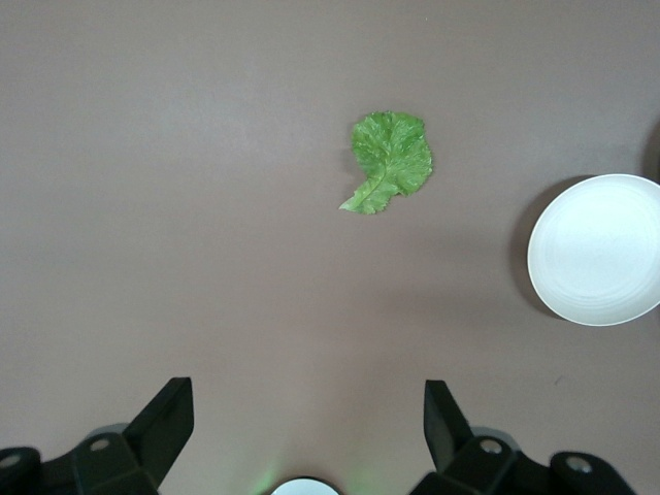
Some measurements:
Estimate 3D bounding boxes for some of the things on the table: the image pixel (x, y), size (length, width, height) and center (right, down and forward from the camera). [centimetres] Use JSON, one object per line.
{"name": "green lettuce leaf", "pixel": [392, 150], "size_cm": [14.9, 12.2, 1.6], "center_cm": [8.9, -12.2, 59.5]}

